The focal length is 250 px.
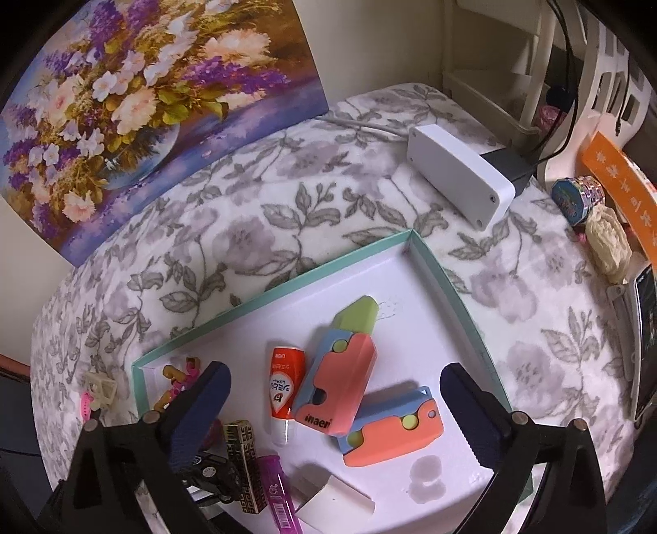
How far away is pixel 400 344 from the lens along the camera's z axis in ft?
0.592

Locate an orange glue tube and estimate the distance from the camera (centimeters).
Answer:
(283, 384), 16.5 centimeters

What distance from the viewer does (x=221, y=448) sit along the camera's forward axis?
17.2 centimetres

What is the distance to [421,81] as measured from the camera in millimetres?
331

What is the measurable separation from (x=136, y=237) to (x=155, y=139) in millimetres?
150

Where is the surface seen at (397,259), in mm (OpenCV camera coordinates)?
(53, -25, 204)

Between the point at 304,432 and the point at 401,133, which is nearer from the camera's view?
the point at 304,432

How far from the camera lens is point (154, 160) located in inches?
10.42

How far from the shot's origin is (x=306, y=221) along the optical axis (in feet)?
0.774

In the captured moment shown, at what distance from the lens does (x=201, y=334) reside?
19.4 cm

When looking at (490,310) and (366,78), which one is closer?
(490,310)

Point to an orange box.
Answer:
(618, 185)

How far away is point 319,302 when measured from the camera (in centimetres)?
20.3

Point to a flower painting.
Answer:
(136, 95)

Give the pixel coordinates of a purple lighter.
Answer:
(277, 491)

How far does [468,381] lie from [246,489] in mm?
175

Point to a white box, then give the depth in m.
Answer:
[458,181], 0.190 m

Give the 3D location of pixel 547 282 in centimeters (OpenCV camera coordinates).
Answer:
(20.0, -0.6, 17.2)

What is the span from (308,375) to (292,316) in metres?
0.057

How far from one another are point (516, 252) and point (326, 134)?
261 mm

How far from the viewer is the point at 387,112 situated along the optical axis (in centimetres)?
28.1

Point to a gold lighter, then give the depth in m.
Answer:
(242, 464), 0.149 m

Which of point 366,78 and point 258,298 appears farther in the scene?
point 366,78
